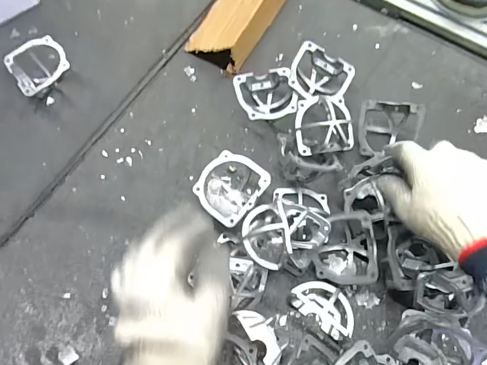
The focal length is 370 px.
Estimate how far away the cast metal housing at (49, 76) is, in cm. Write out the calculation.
Endpoints: (16, 84), (65, 53)
Physical size ~ 8.7 cm
Size in the image = sqrt((65 - 16)**2 + (84 - 53)**2) = 58 px
Distance from the camera = focal length * physical size / size in the image = 370 * 8.7 / 58 = 55.5 cm
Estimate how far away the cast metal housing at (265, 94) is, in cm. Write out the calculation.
Endpoints: (236, 94), (299, 94)
Physical size ~ 9.2 cm
Size in the image = 299 - 236 = 63 px
Distance from the camera = focal length * physical size / size in the image = 370 * 9.2 / 63 = 54.0 cm
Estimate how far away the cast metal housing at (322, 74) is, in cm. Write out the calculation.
Endpoints: (292, 61), (347, 89)
Physical size ~ 9.0 cm
Size in the image = sqrt((347 - 292)**2 + (89 - 61)**2) = 62 px
Distance from the camera = focal length * physical size / size in the image = 370 * 9.0 / 62 = 53.7 cm
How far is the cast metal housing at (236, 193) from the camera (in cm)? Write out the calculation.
Endpoints: (250, 158), (209, 213)
Physical size ~ 9.2 cm
Size in the image = sqrt((250 - 209)**2 + (213 - 158)**2) = 69 px
Distance from the camera = focal length * physical size / size in the image = 370 * 9.2 / 69 = 49.3 cm
